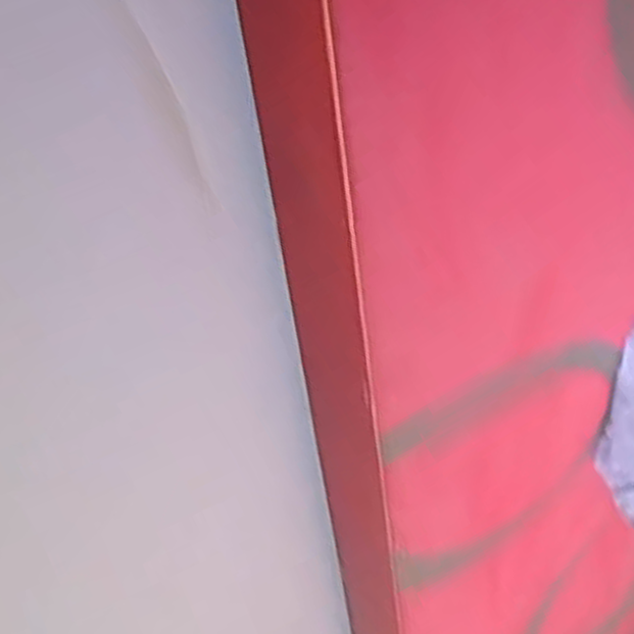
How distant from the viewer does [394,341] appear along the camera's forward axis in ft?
0.786

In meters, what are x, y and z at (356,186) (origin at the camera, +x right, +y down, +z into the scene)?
(0.010, -0.033, 0.201)

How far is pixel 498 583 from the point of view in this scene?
0.372 meters

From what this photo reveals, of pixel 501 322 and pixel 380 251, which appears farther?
pixel 501 322

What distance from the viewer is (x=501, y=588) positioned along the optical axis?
0.375m

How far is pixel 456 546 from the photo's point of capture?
1.069 ft

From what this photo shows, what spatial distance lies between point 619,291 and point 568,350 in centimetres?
3.2

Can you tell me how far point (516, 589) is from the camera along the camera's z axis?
386mm

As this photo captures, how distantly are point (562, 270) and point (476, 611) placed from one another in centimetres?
17.0

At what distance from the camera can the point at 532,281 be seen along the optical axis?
0.884 feet

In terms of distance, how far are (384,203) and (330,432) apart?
4.16 inches

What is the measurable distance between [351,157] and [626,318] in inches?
7.13

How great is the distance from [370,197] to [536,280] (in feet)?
0.301

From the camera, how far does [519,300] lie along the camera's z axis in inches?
10.60

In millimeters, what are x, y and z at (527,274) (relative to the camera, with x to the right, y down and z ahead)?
(71, -14, 265)

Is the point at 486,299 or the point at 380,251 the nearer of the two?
the point at 380,251

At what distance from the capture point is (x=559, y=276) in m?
0.279

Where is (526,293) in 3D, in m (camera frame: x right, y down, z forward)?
(0.072, -0.008, 0.271)

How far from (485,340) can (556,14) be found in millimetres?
109

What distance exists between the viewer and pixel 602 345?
1.073 feet
